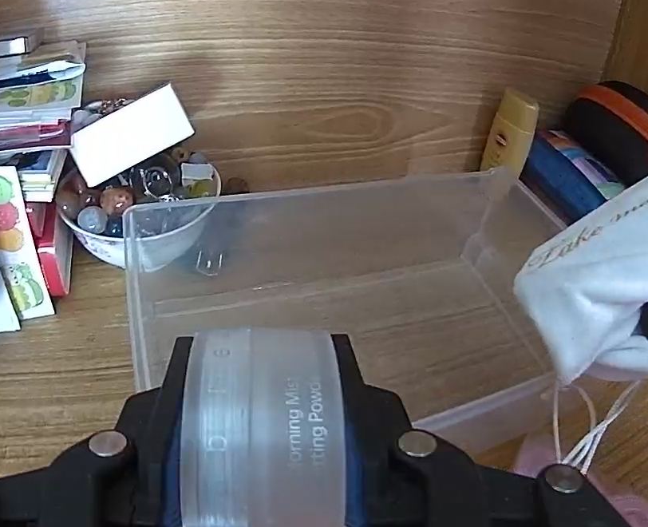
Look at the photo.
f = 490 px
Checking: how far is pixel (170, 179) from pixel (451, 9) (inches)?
10 inches

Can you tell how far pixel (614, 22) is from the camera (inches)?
16 inches

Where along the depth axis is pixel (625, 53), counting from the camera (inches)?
16 inches

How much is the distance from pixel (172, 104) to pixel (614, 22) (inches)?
18 inches

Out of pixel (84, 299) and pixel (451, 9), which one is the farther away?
pixel (451, 9)

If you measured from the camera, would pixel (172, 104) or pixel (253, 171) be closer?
pixel (172, 104)

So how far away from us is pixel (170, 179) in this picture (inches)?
11 inches

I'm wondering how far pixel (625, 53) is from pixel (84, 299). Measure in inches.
21 inches

